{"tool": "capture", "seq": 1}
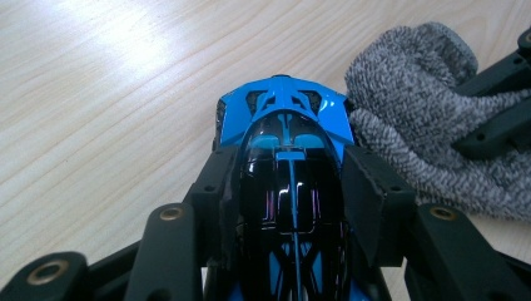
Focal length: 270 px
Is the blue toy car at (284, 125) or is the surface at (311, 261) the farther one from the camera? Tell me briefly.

The blue toy car at (284, 125), I'd say.

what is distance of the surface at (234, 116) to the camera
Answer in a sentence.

It's roughly 11.3 centimetres from the lens.

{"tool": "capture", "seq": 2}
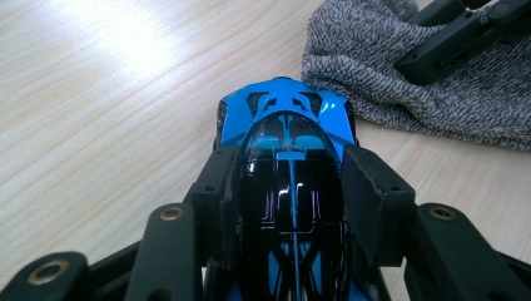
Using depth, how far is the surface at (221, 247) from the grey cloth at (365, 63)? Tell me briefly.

Straight line: 12.7 centimetres.

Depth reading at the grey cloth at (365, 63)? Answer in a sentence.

I'd say 14.9 centimetres.

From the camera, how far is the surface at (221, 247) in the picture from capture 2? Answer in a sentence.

That's 7.1 centimetres.

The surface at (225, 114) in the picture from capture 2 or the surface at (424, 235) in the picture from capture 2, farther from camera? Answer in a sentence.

The surface at (225, 114) in the picture from capture 2 is farther.

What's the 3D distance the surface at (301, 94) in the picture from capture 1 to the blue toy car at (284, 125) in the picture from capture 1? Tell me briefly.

Approximately 2.7 centimetres.

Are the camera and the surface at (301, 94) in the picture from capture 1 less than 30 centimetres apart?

yes

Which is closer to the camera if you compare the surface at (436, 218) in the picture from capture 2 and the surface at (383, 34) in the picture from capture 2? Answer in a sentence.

The surface at (436, 218) in the picture from capture 2 is closer to the camera.

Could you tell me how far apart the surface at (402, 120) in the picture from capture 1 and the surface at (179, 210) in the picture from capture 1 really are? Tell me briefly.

Roughly 10.2 centimetres in a straight line.

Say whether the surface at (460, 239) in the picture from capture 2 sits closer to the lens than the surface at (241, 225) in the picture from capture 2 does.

yes

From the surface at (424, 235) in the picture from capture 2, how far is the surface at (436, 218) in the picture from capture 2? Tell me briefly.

0.6 centimetres or so.

